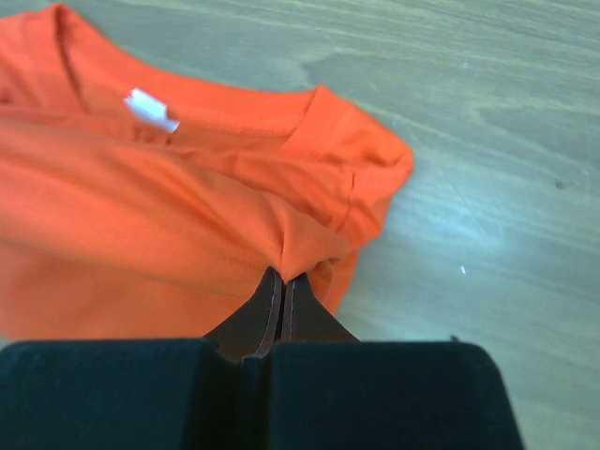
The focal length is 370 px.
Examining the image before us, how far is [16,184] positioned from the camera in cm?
16.7

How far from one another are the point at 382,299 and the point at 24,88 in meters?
0.265

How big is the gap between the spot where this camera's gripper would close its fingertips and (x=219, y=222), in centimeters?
3.8

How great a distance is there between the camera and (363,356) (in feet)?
0.107

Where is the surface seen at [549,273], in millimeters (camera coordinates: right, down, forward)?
(146, 27, 214)

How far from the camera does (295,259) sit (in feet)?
0.454

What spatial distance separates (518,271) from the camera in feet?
0.710

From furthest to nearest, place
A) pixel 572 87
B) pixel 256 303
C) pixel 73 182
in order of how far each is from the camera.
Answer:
pixel 572 87
pixel 73 182
pixel 256 303

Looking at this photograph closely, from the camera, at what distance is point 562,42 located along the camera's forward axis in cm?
20.6

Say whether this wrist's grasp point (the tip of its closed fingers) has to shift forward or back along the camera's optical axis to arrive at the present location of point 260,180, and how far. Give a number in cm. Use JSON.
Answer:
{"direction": "forward", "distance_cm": 6.6}

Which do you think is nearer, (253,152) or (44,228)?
(44,228)

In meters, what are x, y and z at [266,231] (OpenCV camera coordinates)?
(-0.014, 0.002, 0.147)

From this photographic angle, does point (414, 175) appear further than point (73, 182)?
Yes

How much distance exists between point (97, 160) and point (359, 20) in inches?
6.53

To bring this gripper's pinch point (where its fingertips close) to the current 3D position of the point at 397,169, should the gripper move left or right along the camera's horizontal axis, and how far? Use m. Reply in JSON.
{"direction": "right", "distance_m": 0.058}

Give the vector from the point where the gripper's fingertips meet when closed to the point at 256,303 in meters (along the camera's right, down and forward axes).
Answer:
(-0.007, 0.002, -0.045)

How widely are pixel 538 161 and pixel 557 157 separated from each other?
0.035 feet

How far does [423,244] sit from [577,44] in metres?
0.141

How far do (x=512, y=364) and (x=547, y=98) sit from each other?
15.7 centimetres

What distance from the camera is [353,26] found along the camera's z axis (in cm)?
21.8

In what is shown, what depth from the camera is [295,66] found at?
224 millimetres

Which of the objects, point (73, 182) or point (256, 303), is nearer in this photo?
point (256, 303)

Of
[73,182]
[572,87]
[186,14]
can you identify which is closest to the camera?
[73,182]

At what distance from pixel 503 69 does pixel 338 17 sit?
0.332ft

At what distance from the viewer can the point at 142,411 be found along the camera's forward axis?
3.0 cm

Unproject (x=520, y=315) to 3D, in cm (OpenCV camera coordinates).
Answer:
(13.0, 5.3, 21.8)

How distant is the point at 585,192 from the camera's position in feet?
0.687
